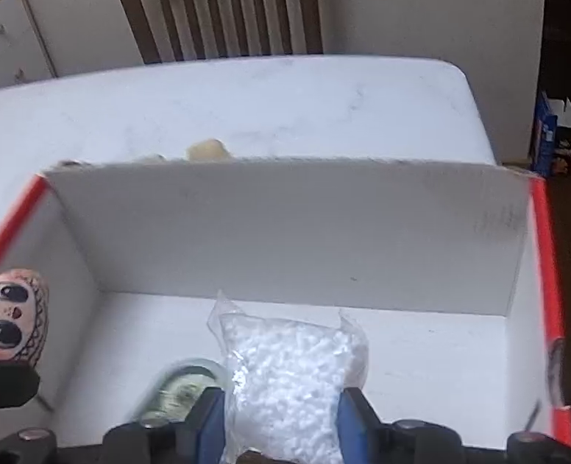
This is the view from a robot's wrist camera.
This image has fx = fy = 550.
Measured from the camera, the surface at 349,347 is 15 cm away.
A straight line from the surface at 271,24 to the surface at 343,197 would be 106 cm long.
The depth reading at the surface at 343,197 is 28 cm.
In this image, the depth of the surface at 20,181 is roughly 52 cm.
